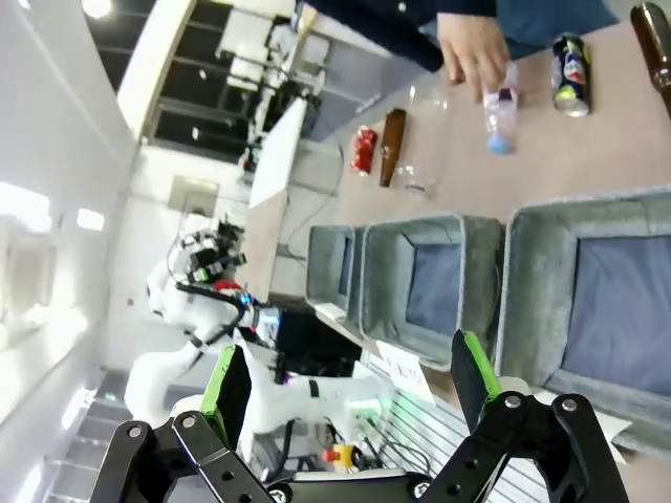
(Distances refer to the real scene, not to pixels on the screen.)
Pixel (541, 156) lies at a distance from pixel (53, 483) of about 483.1 centimetres.
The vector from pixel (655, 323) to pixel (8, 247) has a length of 346.5 centimetres.
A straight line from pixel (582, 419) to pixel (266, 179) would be 261.4 centimetres long.
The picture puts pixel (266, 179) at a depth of 257.1 centimetres.
